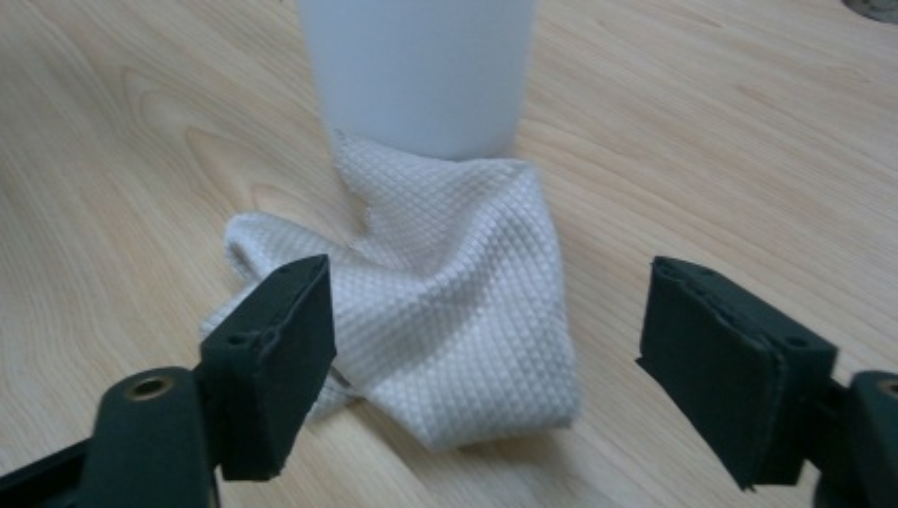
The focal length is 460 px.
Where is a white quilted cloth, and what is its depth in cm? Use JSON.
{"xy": [456, 352], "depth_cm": 12.7}
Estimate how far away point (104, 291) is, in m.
0.169
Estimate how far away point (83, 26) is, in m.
0.275
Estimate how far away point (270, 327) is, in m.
0.069
